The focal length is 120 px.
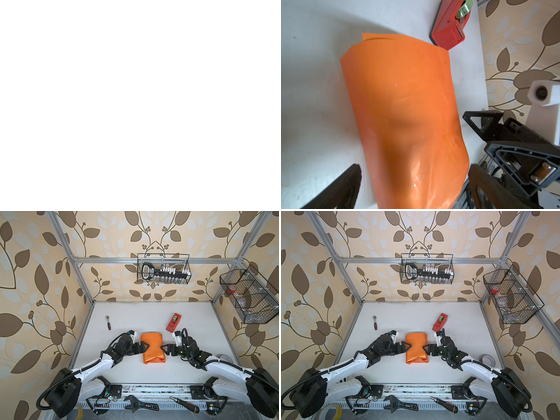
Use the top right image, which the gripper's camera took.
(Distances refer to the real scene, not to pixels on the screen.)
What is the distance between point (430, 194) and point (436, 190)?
1.0 cm

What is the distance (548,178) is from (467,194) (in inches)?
11.04

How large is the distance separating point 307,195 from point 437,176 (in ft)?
0.450

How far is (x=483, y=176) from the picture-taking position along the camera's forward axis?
7.8cm

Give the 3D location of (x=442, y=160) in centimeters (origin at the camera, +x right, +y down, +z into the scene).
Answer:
(2.7, 6.5, 14.6)

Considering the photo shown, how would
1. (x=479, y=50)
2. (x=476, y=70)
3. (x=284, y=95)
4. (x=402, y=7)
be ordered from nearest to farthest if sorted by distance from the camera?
1. (x=284, y=95)
2. (x=402, y=7)
3. (x=476, y=70)
4. (x=479, y=50)

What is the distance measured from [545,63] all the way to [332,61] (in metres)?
0.765

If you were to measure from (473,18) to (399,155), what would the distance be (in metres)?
0.662

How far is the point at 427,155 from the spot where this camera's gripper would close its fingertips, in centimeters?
3.7

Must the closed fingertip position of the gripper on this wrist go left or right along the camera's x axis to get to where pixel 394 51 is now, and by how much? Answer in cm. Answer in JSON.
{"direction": "left", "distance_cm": 2.0}

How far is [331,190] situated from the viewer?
63mm

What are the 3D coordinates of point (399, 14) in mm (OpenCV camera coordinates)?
(-41, -162, 223)

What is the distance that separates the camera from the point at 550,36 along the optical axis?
1.673 ft

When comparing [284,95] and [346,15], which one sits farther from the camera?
[346,15]

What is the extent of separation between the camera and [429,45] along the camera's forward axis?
0.479 feet

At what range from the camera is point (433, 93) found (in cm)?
14.3

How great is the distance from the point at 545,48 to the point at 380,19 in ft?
2.278

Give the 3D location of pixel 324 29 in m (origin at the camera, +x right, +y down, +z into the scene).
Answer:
(-0.115, -0.085, 0.134)

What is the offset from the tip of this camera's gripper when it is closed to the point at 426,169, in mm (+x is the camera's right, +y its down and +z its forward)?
(10, 15, 32)

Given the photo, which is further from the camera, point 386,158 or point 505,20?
point 505,20

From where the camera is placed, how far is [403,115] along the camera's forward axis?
0.114 meters

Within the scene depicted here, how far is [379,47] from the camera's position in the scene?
103 millimetres

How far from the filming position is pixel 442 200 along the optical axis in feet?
0.461

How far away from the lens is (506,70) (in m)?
0.618

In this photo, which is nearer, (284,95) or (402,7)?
(284,95)

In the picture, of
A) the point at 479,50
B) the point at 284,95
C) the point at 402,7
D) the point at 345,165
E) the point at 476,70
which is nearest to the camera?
the point at 284,95

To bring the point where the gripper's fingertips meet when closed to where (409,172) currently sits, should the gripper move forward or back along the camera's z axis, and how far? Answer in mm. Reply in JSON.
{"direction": "forward", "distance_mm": 19}
